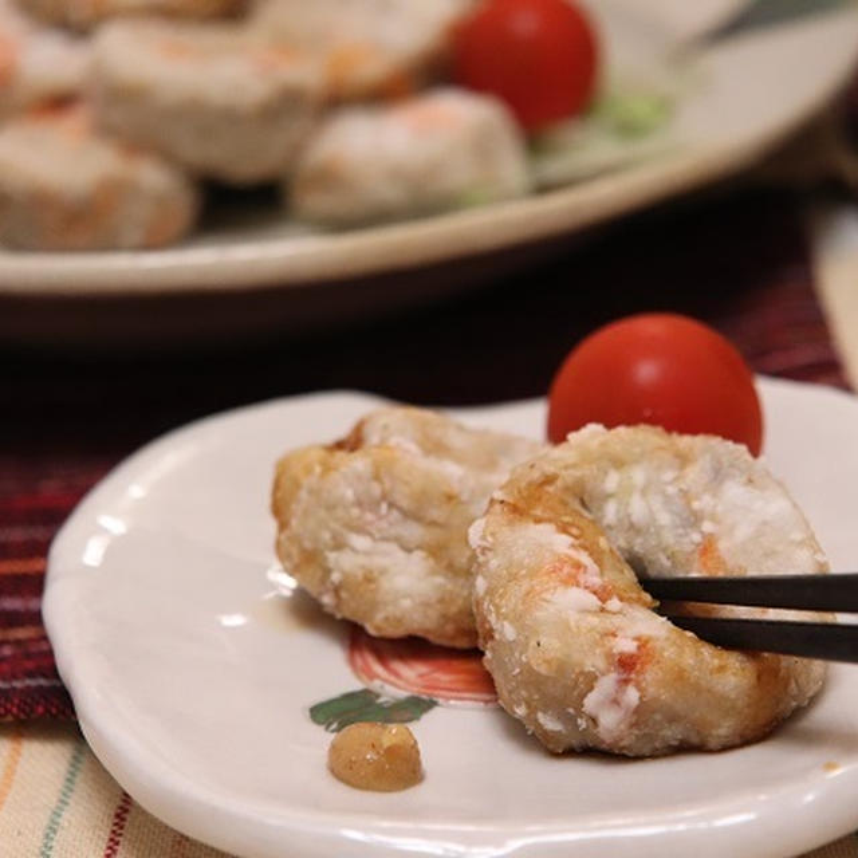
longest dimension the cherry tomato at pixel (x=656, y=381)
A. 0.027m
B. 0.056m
A. 0.027m
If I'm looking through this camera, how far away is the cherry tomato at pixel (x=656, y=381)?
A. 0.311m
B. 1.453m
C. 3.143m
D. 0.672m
A. 0.311m
